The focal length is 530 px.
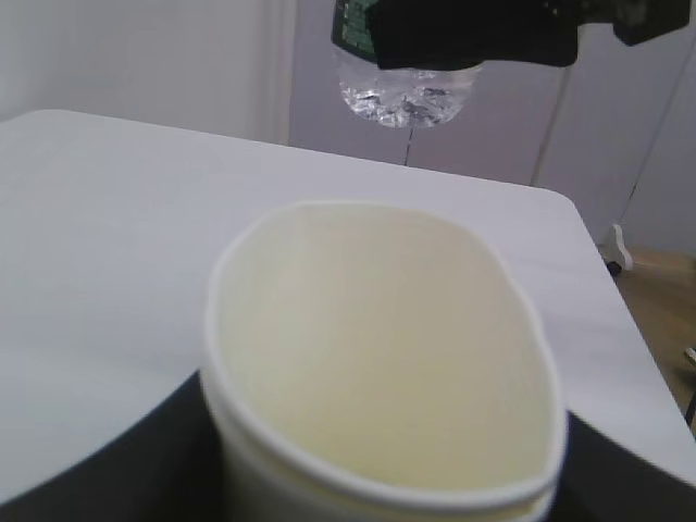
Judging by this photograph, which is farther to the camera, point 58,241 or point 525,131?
point 525,131

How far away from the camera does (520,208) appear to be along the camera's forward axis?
1.630 feet

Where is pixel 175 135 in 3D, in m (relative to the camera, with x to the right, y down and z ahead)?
(-0.178, -0.111, 0.554)

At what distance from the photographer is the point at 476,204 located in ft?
1.616

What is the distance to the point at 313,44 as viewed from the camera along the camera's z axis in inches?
57.18

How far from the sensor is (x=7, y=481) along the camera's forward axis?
0.692 feet

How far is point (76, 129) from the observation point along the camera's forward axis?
1.749ft

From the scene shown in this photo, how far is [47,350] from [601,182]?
5.631 ft

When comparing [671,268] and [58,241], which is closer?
[58,241]

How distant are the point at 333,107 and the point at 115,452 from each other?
1526 millimetres

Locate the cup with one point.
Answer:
(381, 360)

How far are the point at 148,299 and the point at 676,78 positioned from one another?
5.474 feet

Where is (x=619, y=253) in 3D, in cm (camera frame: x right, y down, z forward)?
(89.4, 3.5, 177.7)

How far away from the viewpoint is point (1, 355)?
0.267m

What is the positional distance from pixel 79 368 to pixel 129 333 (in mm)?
32

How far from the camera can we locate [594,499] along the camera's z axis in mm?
65

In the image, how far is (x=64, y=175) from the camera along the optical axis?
1.456 feet

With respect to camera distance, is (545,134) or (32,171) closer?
(32,171)
